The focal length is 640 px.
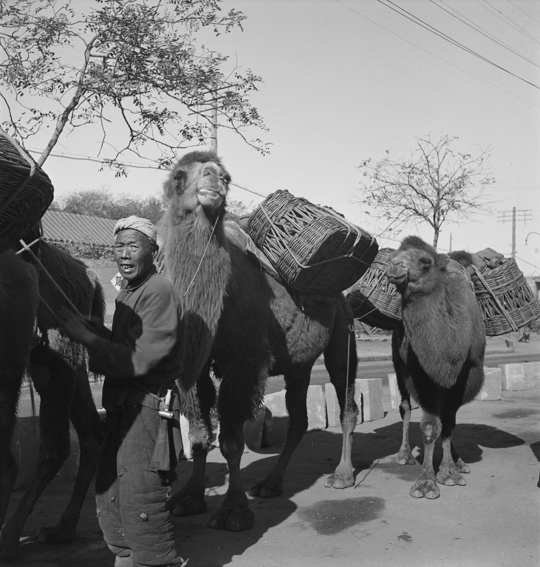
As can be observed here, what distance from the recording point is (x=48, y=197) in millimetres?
2982

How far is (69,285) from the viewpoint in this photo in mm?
4977

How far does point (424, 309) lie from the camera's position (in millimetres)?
6105

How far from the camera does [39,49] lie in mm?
10148

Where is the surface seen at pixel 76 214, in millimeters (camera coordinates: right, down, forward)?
(-10225, -3637, 33844)

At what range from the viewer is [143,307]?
3.35 m

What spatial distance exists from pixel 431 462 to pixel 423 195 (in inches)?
586

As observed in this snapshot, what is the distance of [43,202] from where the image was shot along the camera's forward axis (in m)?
2.98

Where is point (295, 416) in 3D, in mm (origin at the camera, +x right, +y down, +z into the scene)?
(263, 1376, 6621)

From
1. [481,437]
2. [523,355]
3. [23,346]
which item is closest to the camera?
[23,346]

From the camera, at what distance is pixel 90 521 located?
5031 mm

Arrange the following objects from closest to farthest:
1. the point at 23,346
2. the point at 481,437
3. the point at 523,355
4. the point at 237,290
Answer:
1. the point at 23,346
2. the point at 237,290
3. the point at 481,437
4. the point at 523,355

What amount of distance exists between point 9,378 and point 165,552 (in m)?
1.69

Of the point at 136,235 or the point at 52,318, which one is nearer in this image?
the point at 136,235

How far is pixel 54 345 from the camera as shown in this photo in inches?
188

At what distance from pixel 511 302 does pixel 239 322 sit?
142 inches

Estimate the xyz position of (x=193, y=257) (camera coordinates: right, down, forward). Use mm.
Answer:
(-563, -190, 4691)

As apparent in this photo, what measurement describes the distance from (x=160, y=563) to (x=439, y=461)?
4621 mm

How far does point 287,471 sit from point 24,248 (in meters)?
3.97

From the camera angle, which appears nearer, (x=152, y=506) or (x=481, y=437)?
(x=152, y=506)

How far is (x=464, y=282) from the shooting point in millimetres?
6664

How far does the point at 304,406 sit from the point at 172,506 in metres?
1.97

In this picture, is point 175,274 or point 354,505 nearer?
point 175,274
